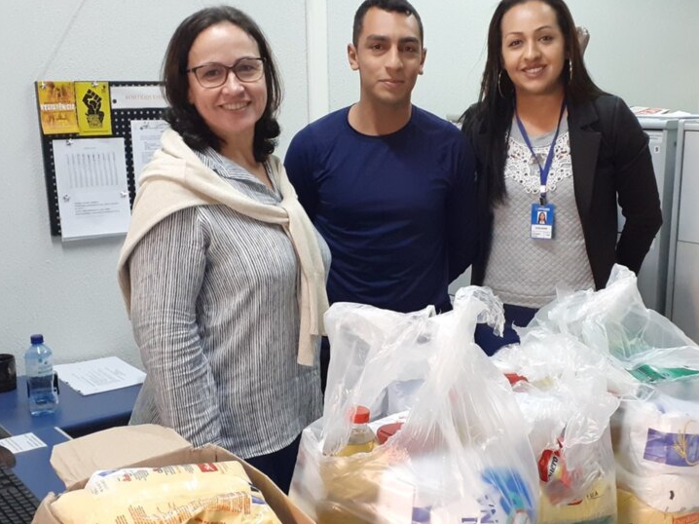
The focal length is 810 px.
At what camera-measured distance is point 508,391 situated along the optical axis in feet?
3.20

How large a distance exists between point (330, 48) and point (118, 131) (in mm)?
866

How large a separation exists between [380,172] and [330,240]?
0.24 m

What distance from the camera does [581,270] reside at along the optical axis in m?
2.14

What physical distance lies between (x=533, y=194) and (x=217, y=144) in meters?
0.91

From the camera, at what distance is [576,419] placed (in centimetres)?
100

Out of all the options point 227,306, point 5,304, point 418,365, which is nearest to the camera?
point 418,365

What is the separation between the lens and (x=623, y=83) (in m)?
4.01

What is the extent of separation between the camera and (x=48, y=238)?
8.46ft

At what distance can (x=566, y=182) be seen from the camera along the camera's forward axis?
6.91ft

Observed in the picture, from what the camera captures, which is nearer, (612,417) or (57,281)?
(612,417)

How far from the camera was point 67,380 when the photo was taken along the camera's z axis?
250 centimetres

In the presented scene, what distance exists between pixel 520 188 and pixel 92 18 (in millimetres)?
1412

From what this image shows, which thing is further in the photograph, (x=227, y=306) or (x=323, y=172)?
(x=323, y=172)

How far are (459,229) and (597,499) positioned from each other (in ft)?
4.13

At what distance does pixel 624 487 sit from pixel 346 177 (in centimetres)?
121

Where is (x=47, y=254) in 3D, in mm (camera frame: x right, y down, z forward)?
(-937, -21, 2584)

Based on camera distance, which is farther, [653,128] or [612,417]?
[653,128]

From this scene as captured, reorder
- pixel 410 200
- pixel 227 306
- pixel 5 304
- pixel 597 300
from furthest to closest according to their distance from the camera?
pixel 5 304, pixel 410 200, pixel 227 306, pixel 597 300

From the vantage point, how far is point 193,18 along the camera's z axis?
5.20 feet

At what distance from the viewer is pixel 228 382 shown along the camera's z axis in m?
1.52

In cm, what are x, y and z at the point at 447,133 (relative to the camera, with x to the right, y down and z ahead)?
(26, -34, 215)

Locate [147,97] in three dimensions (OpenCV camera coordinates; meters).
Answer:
(-0.65, -0.53, 2.68)
